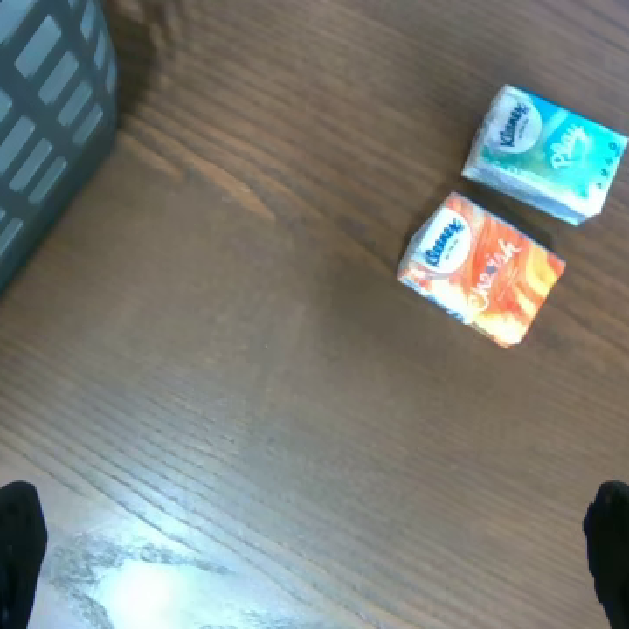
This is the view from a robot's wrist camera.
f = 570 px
**Question:** What does the teal pack near x=544, y=156 measure across?
**Answer:** 2.0 inches

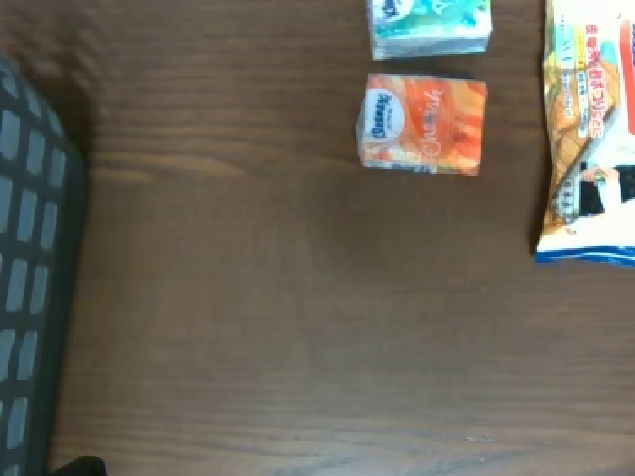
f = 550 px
**Question:** What does the small orange packet near x=423, y=110 measure across?
**Answer:** 2.9 inches

